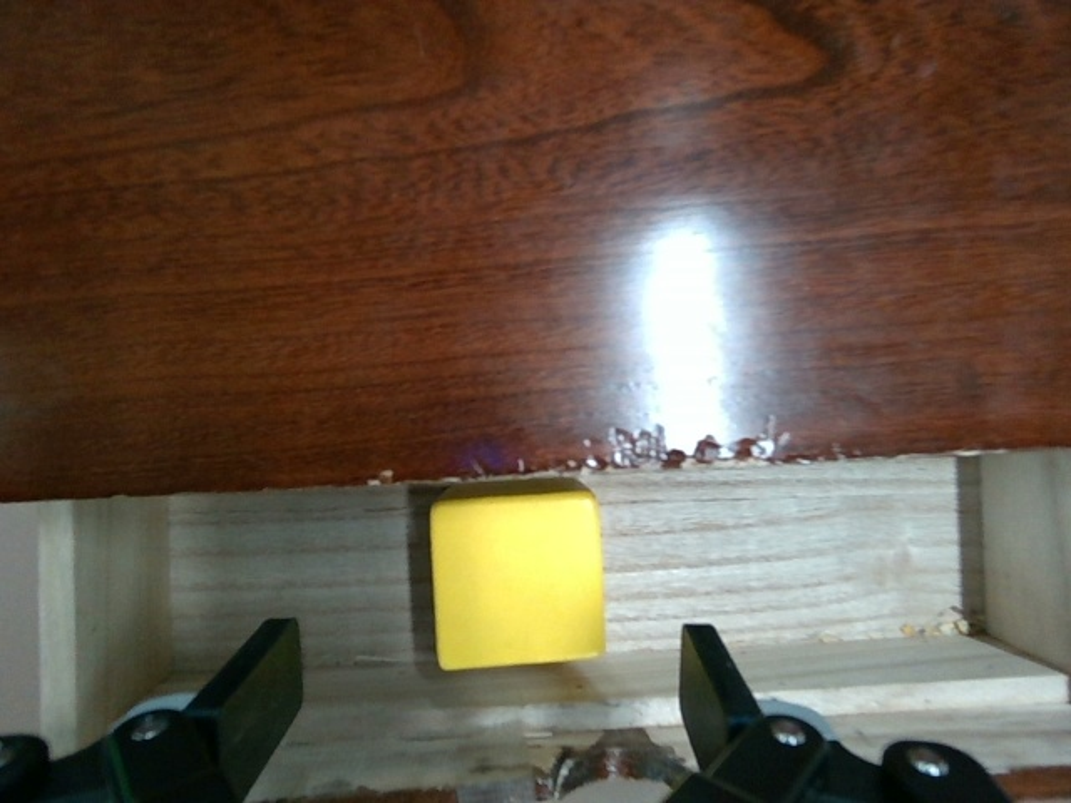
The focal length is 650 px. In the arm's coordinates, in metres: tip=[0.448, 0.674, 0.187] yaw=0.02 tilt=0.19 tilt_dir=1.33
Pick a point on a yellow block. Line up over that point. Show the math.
Yellow block: at (519, 542)
Going straight down, the gripper lands at: (497, 617)
Offset right in the picture: about 0.007 m
Offset up in the picture: about 0.021 m
Picture right, in the arm's axes = (cos(yaw), sin(yaw)) = (cos(0.02), sin(0.02)) = (1.000, 0.020)
Picture up, in the arm's axes = (-sin(yaw), cos(yaw)) = (-0.020, 1.000)
Move = offset right * picture right + offset up * picture up = 0.007 * (1.000, 0.020) + 0.021 * (-0.020, 1.000) = (0.007, 0.021) m
Target = tip + move = (0.448, 0.674) + (0.007, 0.021) = (0.455, 0.695) m
Length of the move = sqrt(0.007^2 + 0.021^2) = 0.022 m
Already lined up (within 0.02 m)? 0.022 >= 0.02, so no
